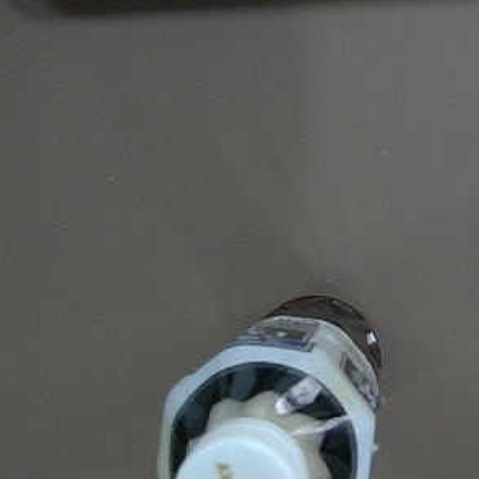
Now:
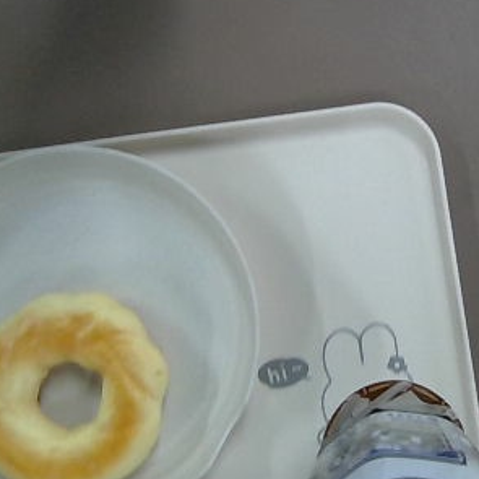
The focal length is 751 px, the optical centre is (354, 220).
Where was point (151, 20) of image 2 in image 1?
out of view
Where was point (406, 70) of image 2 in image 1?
out of view
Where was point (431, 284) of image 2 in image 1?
out of view
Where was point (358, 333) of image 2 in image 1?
out of view
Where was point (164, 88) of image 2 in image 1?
out of view
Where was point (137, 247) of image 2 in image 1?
out of view
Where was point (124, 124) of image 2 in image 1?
out of view
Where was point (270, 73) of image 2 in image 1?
out of view
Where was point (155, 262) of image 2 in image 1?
out of view
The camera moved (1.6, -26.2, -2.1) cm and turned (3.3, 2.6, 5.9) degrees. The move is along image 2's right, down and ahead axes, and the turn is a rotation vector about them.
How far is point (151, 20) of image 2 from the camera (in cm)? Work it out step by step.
Match in image 1: out of view, so can't triangulate
Estimated depth ≈ 43.6 cm
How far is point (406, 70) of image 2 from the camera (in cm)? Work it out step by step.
Match in image 1: out of view, so can't triangulate
Estimated depth ≈ 43.5 cm
